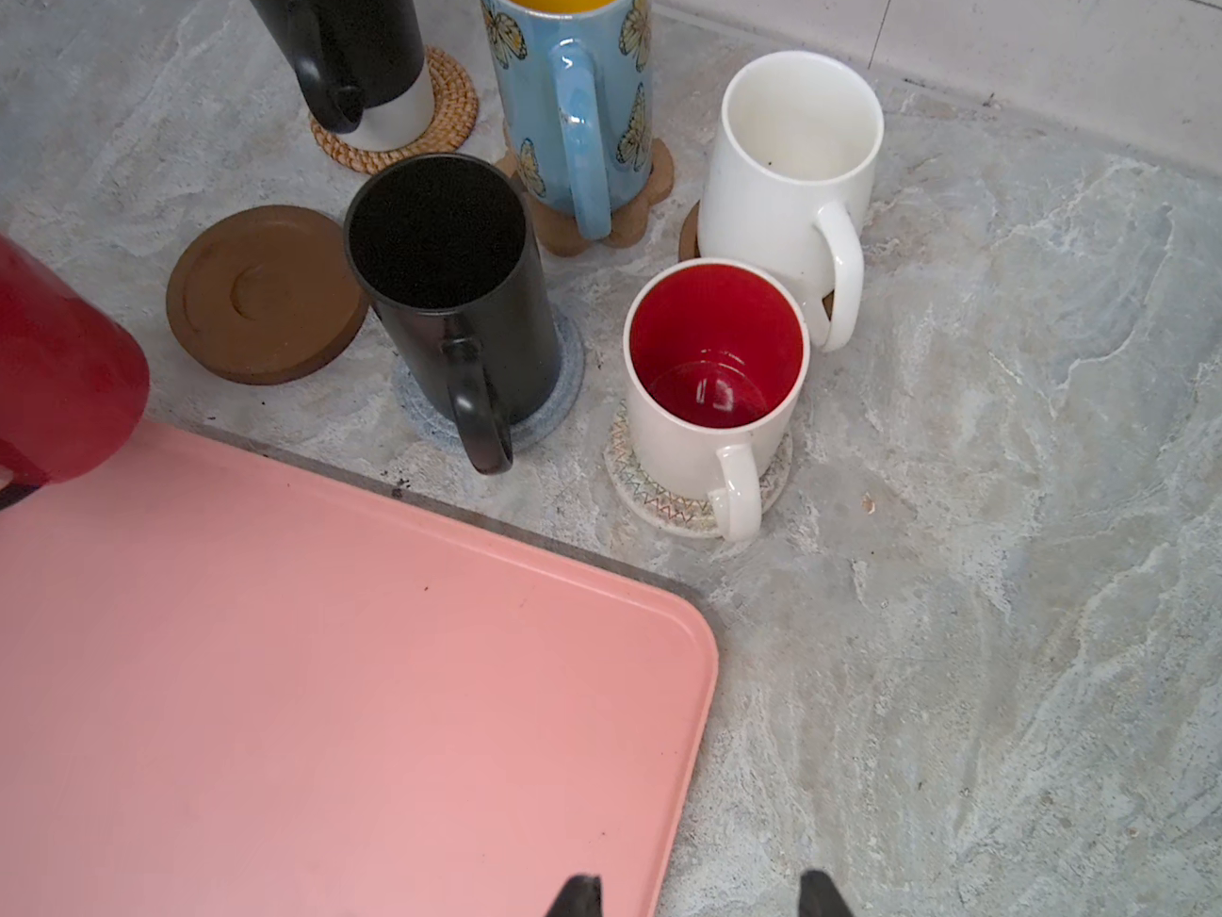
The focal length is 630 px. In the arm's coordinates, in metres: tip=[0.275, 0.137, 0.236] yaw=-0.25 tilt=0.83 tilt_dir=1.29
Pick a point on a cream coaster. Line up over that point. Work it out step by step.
Cream coaster: pixel (644, 488)
Going straight down, the gripper lands at: (663, 840)
Offset right in the picture ≈ -0.011 m
Offset up in the picture ≈ 0.167 m
Picture right, in the arm's axes = (cos(yaw), sin(yaw)) = (cos(-0.25), sin(-0.25)) = (0.969, -0.247)
Picture up, in the arm's axes = (-sin(yaw), cos(yaw)) = (0.247, 0.969)
Move = offset right × picture right + offset up × picture up = -0.011 × (0.969, -0.247) + 0.167 × (0.247, 0.969) = (0.031, 0.165) m
Target = tip + move = (0.275, 0.137) + (0.031, 0.165) = (0.306, 0.302) m
Distance to move = √(0.031² + 0.165²) = 0.168 m
Already lined up (within 0.02 m)? 0.168 ≥ 0.02, so no
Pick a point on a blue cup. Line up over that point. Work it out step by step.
Blue cup: pixel (567, 69)
Going straight down, the gripper lands at: (663, 840)
Offset right in the picture ≈ -0.046 m
Offset up in the picture ≈ 0.314 m
Picture right, in the arm's axes = (cos(yaw), sin(yaw)) = (cos(-0.25), sin(-0.25)) = (0.969, -0.247)
Picture up, in the arm's axes = (-sin(yaw), cos(yaw)) = (0.247, 0.969)
Move = offset right × picture right + offset up × picture up = -0.046 × (0.969, -0.247) + 0.314 × (0.247, 0.969) = (0.033, 0.316) m
Target = tip + move = (0.275, 0.137) + (0.033, 0.316) = (0.308, 0.453) m
Distance to move = √(0.033² + 0.316²) = 0.318 m
Already lined up (within 0.02 m)? 0.318 ≥ 0.02, so no
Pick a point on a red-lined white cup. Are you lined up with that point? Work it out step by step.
Red-lined white cup: pixel (713, 382)
Going straight down, the gripper lands at: (663, 840)
Offset right in the picture ≈ 0.028 m
Offset up in the picture ≈ 0.223 m
Picture right, in the arm's axes = (cos(yaw), sin(yaw)) = (cos(-0.25), sin(-0.25)) = (0.969, -0.247)
Picture up, in the arm's axes = (-sin(yaw), cos(yaw)) = (0.247, 0.969)
Move = offset right × picture right + offset up × picture up = 0.028 × (0.969, -0.247) + 0.223 × (0.247, 0.969) = (0.082, 0.209) m
Target = tip + move = (0.275, 0.137) + (0.082, 0.209) = (0.357, 0.346) m
Distance to move = √(0.082² + 0.209²) = 0.225 m
Lined up (within 0.02 m)? 0.225 ≥ 0.02, so no
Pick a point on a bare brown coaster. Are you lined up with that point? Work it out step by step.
Bare brown coaster: pixel (263, 292)
Going straight down, the gripper lands at: (663, 840)
Offset right in the picture ≈ -0.236 m
Offset up in the picture ≈ 0.281 m
Picture right, in the arm's axes = (cos(yaw), sin(yaw)) = (cos(-0.25), sin(-0.25)) = (0.969, -0.247)
Picture up, in the arm's axes = (-sin(yaw), cos(yaw)) = (0.247, 0.969)
Move = offset right × picture right + offset up × picture up = -0.236 × (0.969, -0.247) + 0.281 × (0.247, 0.969) = (-0.159, 0.331) m
Target = tip + move = (0.275, 0.137) + (-0.159, 0.331) = (0.116, 0.468) m
Distance to move = √((-0.159)² + 0.331²) = 0.367 m
Lined up (within 0.02 m)? 0.367 ≥ 0.02, so no
